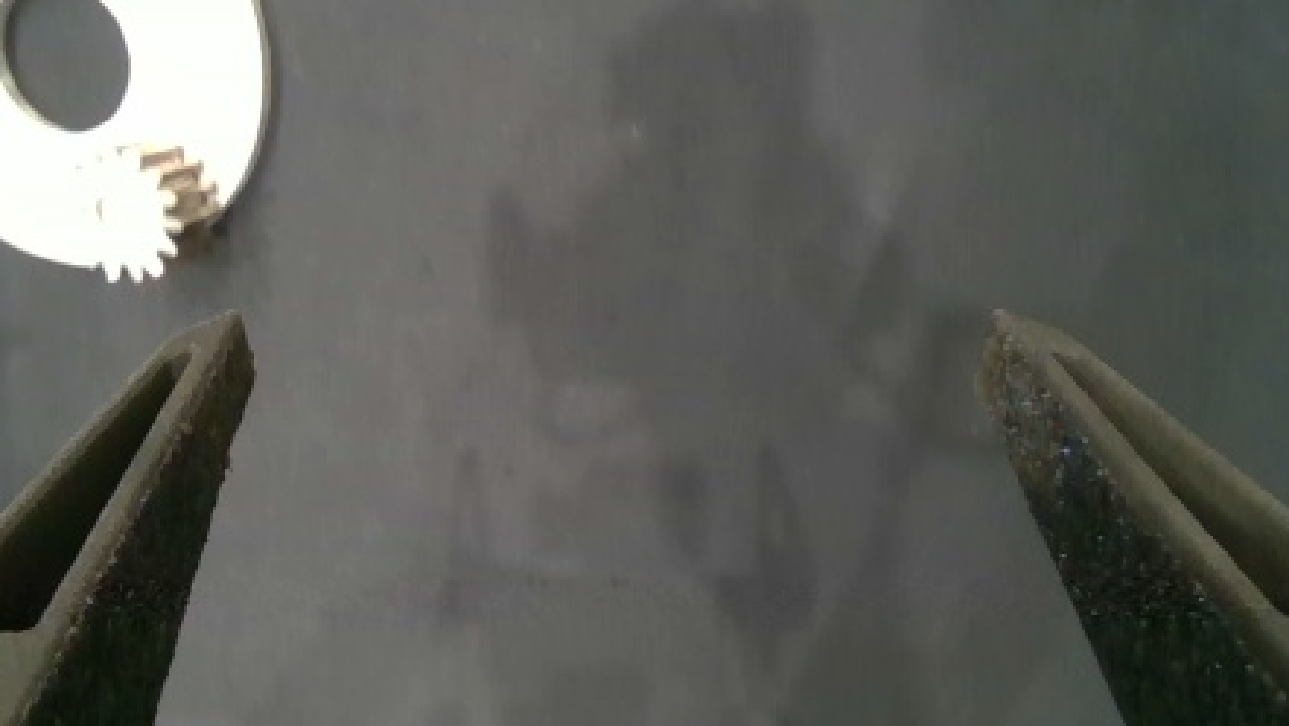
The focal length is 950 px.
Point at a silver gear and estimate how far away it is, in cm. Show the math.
Pixel: (147, 182)
Opposite edges: (144, 146), (163, 265)
Span in the image = √((163 - 144)² + (265 - 146)²) = 121 px
Actual span ≈ 3.7 cm
Distance = focal length × actual span / span in the image = 950 × 3.7 / 121 = 29.0 cm
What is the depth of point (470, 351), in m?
0.325
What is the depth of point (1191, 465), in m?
0.095
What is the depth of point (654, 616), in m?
0.351
